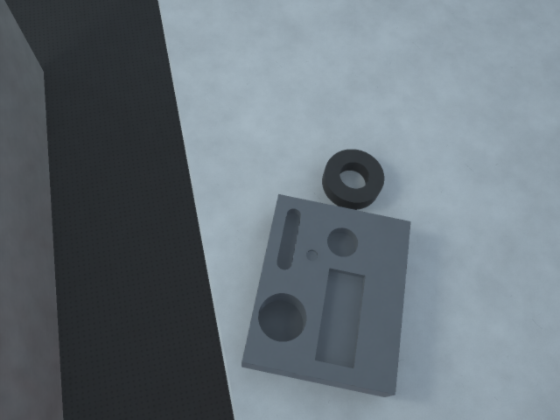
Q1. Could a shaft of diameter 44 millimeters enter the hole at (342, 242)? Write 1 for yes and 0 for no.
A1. 0

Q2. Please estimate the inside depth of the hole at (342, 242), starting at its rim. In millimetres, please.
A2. 13 millimeters

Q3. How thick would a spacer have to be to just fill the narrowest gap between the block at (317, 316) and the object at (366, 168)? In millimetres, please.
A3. 16 millimeters

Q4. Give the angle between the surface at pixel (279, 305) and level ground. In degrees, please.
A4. 1 deg

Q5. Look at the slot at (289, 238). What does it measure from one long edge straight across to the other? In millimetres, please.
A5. 15 millimeters

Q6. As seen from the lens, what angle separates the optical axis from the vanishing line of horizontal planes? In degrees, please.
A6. 66 deg

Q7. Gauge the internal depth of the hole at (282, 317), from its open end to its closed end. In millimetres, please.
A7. 28 millimeters

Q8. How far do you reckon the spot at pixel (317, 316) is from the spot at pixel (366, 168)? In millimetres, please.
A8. 176 millimeters

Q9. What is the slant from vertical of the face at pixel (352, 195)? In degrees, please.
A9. 90 deg

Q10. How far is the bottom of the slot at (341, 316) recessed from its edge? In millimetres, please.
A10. 8 millimeters

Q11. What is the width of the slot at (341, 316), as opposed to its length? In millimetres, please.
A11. 35 millimeters

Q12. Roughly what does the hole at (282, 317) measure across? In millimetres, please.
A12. 44 millimeters

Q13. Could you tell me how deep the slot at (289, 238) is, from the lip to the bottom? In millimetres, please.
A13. 11 millimeters

